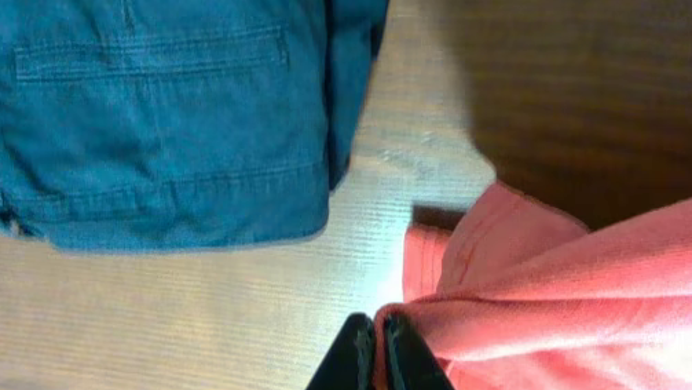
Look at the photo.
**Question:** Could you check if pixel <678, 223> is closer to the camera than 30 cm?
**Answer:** Yes

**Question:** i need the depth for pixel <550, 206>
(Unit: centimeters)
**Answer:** About 24.5 cm

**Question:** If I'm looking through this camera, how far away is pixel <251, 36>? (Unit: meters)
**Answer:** About 0.187 m

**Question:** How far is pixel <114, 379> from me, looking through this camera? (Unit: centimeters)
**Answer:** About 36.9 cm

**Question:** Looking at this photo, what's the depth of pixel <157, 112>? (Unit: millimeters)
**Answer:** About 210 mm

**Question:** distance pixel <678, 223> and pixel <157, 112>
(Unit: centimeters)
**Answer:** About 21.5 cm

